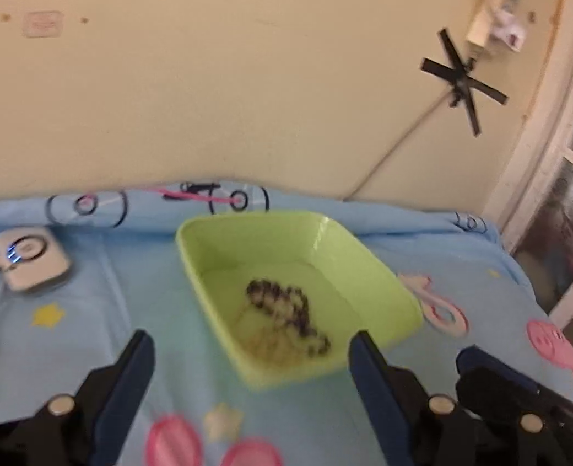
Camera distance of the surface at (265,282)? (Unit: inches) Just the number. 12.5
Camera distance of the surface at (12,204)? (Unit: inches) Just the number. 9.7
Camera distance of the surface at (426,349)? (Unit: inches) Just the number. 12.1
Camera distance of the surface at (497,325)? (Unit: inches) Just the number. 14.8
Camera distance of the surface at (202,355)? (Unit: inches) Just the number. 9.3
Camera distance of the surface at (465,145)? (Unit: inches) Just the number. 19.5
